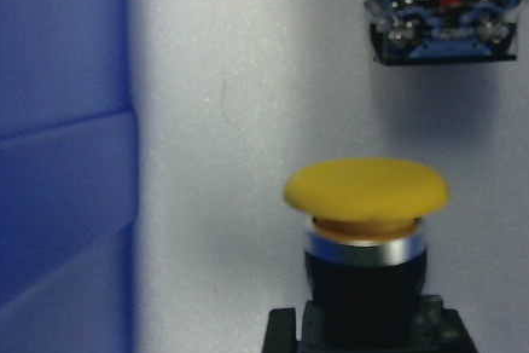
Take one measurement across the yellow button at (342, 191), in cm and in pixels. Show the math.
Real span ≈ 4.3 cm
Opposite edges: (284, 191), (447, 191)
Span in pixels = 447 - 284 = 163 px
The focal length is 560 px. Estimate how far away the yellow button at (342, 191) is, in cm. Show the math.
Depth = focal length * real span / span in pixels = 560 * 4.3 / 163 = 14.8 cm
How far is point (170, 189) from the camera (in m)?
0.18
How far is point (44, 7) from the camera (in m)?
0.13
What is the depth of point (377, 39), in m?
0.14
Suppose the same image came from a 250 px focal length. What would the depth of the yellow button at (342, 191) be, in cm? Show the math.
Depth = focal length * real span / span in pixels = 250 * 4.3 / 163 = 6.6 cm
